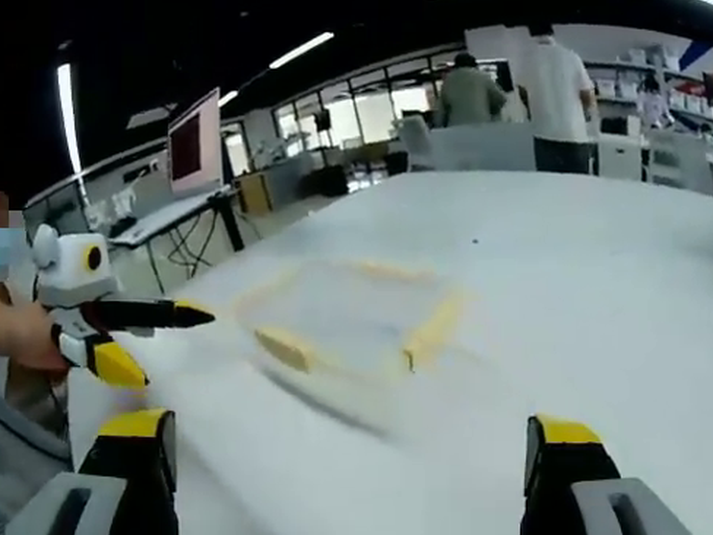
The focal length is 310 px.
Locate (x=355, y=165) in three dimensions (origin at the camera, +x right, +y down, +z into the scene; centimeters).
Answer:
(-0.2, -175.6, 515.5)

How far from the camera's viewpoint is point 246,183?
4.935 metres

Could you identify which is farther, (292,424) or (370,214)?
(370,214)

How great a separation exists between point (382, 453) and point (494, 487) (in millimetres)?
81

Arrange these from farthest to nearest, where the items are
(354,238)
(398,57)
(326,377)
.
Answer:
(398,57)
(354,238)
(326,377)

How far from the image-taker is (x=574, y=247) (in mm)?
373

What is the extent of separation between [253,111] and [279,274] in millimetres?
5896

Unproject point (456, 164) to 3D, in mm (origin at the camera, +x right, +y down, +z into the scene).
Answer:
(449, -463, 1285)

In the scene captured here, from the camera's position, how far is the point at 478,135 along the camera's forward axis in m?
1.226

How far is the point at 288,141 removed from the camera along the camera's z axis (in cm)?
549.7

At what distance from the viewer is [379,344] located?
294mm

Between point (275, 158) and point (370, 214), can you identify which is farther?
point (275, 158)

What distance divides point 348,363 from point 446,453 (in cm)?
13.0

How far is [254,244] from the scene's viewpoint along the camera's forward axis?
0.720 meters

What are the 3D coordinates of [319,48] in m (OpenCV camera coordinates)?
(-0.629, -4.037, 4.642)

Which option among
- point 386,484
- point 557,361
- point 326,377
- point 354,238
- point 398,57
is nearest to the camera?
point 386,484

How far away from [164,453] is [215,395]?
0.724 ft

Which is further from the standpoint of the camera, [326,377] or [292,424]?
[326,377]

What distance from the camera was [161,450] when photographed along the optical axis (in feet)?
0.221

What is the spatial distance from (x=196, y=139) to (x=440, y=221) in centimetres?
62.5

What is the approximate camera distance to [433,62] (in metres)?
4.536

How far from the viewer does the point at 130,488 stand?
46 mm

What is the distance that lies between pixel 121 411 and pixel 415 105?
18.648ft
